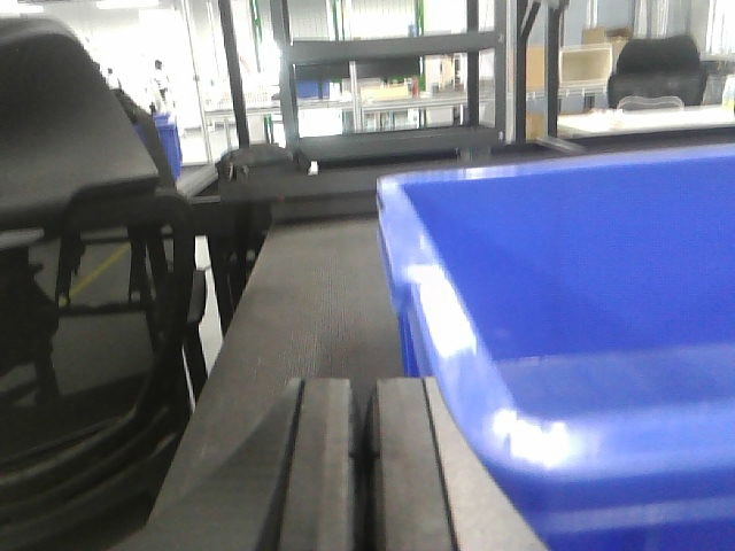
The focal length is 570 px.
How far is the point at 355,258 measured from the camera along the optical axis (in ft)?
2.51

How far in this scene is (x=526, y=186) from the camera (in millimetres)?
422

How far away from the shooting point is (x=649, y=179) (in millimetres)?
423

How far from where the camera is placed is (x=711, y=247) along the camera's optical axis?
1.449 ft

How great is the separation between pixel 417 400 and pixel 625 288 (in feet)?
1.34

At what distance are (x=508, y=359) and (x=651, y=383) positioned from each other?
4.73 inches

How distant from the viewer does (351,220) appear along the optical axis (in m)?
0.91

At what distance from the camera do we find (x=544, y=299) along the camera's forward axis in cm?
44.9

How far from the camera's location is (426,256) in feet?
0.85

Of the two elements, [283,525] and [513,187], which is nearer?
[283,525]

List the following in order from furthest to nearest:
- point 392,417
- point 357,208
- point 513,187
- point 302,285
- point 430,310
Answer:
point 357,208 > point 302,285 > point 513,187 > point 430,310 > point 392,417

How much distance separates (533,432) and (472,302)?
33.3 centimetres

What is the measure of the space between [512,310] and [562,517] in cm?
35.2

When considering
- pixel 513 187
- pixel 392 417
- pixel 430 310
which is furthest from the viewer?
pixel 513 187

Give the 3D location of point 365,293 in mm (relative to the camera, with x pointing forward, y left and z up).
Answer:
(652, -17, -48)

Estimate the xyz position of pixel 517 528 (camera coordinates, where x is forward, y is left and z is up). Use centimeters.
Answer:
(6.7, -1.9, -3.3)

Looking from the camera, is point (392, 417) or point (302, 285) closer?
point (392, 417)

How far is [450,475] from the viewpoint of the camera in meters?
0.08

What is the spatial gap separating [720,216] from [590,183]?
0.11 m

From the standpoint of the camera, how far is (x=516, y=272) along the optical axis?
44.0cm

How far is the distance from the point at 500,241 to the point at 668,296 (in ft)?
0.48

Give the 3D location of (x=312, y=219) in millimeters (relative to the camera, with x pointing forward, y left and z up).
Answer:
(928, 63, 52)

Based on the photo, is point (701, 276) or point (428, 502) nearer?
point (428, 502)
